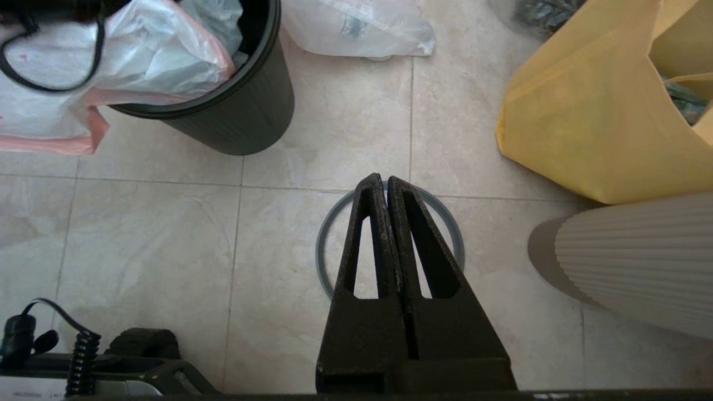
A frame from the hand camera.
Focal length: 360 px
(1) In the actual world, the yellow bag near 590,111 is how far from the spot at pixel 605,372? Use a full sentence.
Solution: In the real scene, the yellow bag near 590,111 and the spot at pixel 605,372 are separated by 0.451 meters, point to point.
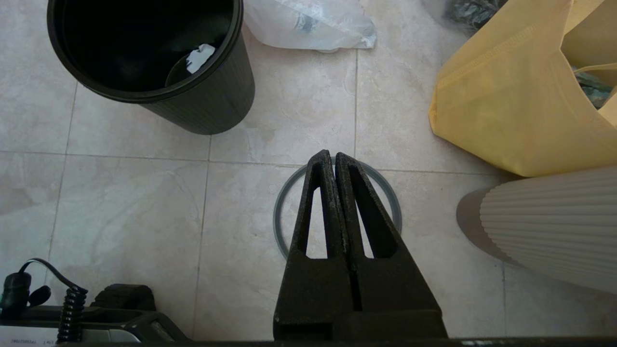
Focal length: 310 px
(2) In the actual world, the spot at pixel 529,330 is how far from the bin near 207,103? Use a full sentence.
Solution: In the real scene, the spot at pixel 529,330 and the bin near 207,103 are separated by 0.739 meters, point to point.
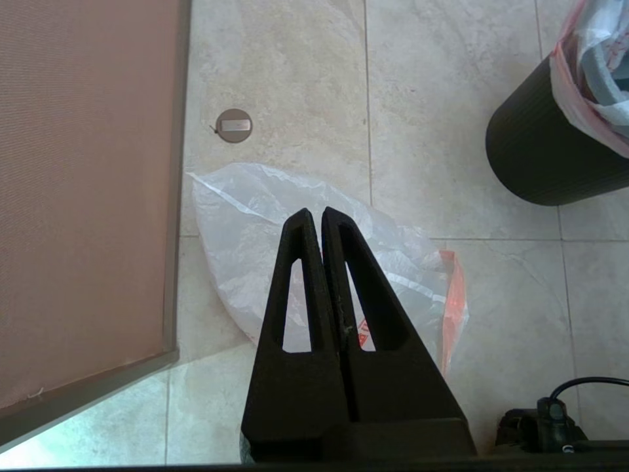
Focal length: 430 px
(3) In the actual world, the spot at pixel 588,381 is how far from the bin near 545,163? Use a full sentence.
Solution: In the real scene, the spot at pixel 588,381 and the bin near 545,163 are separated by 0.345 meters, point to point.
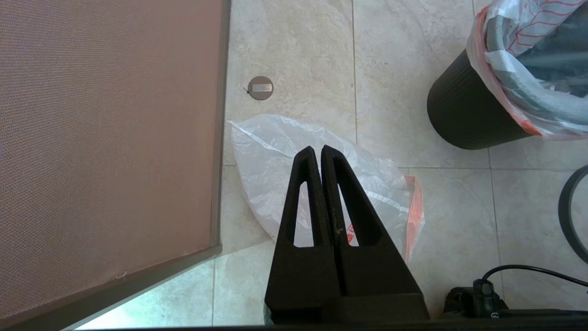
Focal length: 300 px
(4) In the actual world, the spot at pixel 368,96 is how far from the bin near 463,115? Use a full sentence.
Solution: In the real scene, the spot at pixel 368,96 and the bin near 463,115 are separated by 0.208 meters, point to point.
